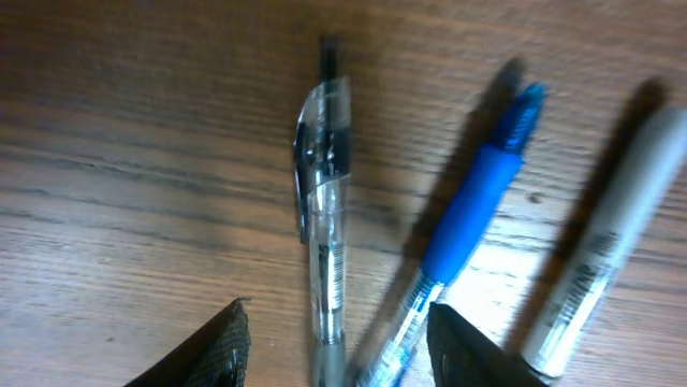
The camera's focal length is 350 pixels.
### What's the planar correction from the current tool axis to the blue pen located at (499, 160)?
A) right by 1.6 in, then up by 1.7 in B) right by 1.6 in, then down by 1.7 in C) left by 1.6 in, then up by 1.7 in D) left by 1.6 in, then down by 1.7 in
A)

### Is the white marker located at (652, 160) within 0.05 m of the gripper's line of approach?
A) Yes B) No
B)

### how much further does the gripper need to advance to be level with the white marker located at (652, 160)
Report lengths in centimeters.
1.4 cm

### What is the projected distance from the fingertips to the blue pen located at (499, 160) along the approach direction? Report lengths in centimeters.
1.1 cm

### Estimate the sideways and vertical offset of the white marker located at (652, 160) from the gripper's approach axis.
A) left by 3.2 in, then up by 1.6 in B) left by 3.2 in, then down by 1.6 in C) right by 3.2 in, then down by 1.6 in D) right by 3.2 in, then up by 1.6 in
D)

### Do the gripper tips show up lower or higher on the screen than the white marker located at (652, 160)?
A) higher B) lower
B)

